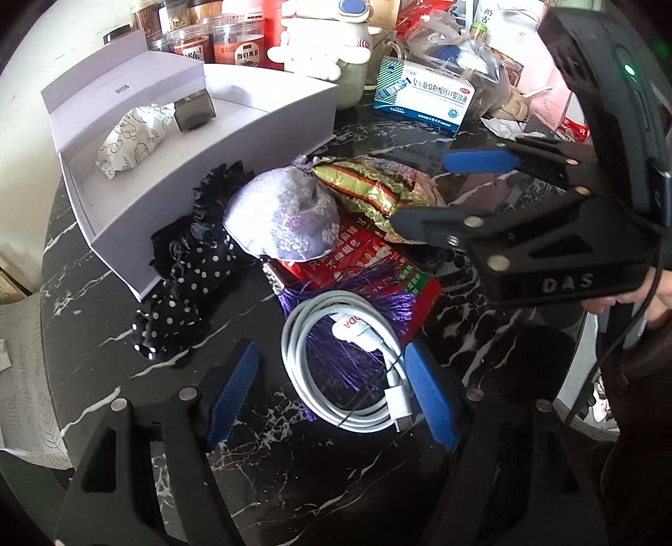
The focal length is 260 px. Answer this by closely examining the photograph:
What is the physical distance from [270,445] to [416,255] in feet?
0.494

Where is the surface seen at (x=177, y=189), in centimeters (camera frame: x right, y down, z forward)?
(-8.8, -4.6, 12.2)

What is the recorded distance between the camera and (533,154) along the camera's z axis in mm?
114

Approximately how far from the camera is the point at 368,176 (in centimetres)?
13.8

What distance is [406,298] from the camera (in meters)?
0.132

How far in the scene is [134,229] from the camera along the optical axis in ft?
0.357

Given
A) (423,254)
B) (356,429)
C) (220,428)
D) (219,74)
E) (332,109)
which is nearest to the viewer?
(220,428)

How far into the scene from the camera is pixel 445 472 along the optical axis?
4.05 inches

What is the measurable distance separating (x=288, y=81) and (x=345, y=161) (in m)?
0.153

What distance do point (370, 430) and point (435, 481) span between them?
2.20 inches

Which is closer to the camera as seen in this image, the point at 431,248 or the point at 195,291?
the point at 195,291

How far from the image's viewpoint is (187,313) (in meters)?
0.121

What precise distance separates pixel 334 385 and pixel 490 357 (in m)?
0.105

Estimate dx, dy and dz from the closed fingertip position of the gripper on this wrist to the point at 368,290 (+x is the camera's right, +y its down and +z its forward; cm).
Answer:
(2.1, -2.3, 1.2)

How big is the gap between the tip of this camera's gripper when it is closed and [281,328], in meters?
0.030

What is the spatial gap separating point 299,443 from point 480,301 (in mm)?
147

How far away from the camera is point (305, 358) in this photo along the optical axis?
12.0 centimetres

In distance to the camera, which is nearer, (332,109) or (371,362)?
(371,362)

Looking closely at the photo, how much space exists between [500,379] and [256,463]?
0.508 feet

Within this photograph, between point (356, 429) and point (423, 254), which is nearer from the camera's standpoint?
point (356, 429)

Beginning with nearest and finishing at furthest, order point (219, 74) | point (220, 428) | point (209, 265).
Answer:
point (220, 428) → point (209, 265) → point (219, 74)

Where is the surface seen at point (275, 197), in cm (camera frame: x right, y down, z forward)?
(-2.9, -3.8, 12.7)

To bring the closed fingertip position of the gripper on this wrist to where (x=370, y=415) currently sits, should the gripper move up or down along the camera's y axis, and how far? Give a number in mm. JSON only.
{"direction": "down", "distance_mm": 39}

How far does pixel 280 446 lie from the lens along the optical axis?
108mm

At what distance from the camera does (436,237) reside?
116 millimetres

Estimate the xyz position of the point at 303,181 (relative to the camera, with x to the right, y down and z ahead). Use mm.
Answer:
(-16, -50, 138)

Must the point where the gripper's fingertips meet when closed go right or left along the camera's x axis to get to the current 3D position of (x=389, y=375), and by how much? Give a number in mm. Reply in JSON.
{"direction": "right", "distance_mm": 29}
